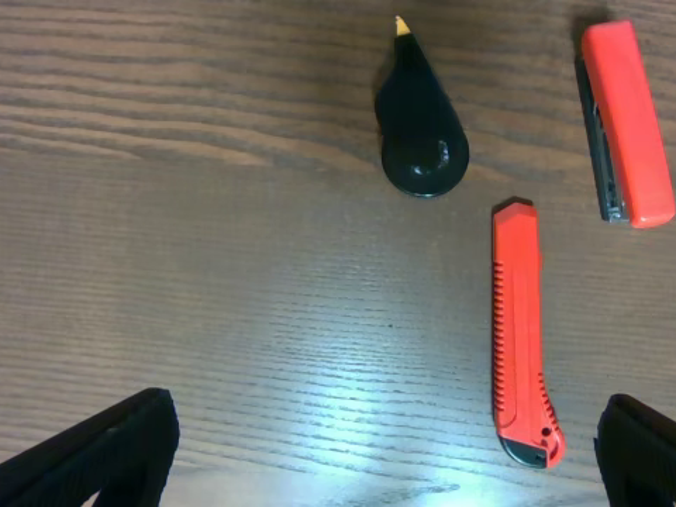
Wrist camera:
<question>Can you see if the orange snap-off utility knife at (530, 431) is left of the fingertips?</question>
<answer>No.</answer>
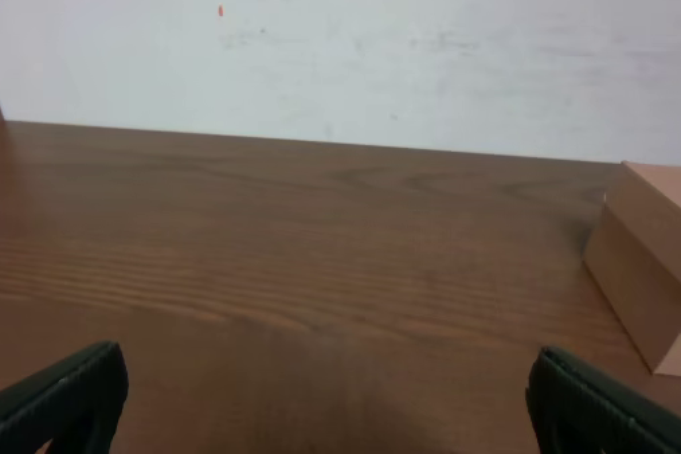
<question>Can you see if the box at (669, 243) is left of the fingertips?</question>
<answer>No.</answer>
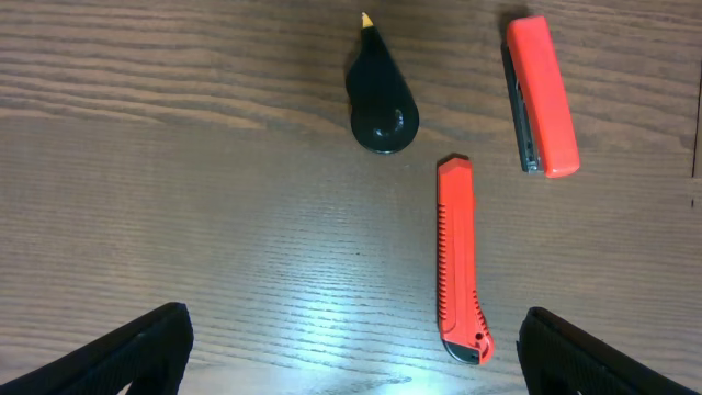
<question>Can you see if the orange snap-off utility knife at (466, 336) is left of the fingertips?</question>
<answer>No.</answer>
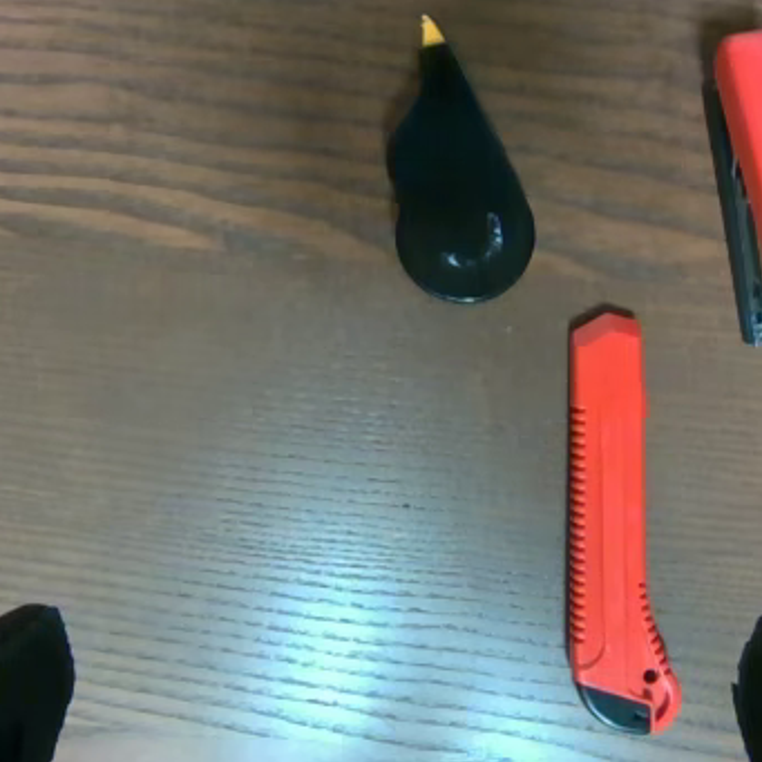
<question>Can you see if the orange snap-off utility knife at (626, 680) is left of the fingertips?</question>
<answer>No.</answer>
